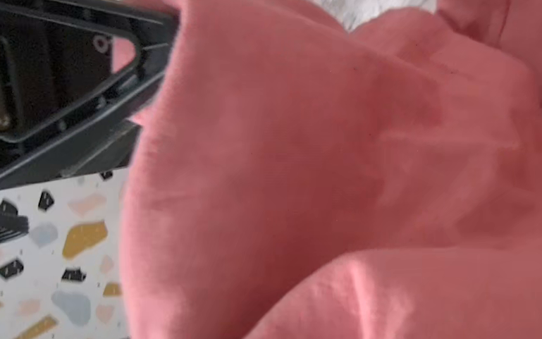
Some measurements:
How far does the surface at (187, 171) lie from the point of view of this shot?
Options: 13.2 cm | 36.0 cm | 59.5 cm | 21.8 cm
13.2 cm

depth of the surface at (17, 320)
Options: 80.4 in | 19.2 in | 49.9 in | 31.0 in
31.0 in

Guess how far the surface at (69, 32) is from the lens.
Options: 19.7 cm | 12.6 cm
19.7 cm

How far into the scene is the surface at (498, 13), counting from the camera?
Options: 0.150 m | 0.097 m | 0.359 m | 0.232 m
0.232 m

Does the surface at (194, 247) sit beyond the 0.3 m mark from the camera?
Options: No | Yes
No

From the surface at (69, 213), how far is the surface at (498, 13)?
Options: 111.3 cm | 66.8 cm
66.8 cm

